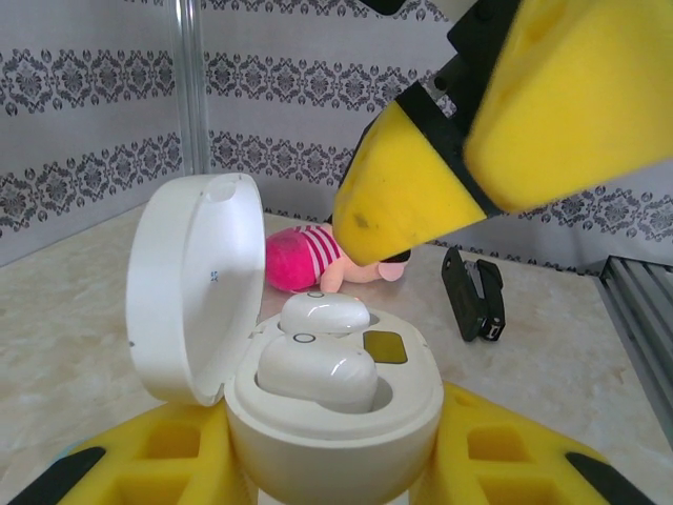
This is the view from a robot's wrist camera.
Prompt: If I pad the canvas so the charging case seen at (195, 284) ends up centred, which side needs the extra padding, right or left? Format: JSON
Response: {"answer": "left"}

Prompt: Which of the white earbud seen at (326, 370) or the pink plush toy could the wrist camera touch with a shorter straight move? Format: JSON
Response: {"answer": "the white earbud"}

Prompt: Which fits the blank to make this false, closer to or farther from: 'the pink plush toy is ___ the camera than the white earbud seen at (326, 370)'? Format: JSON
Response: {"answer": "closer to"}

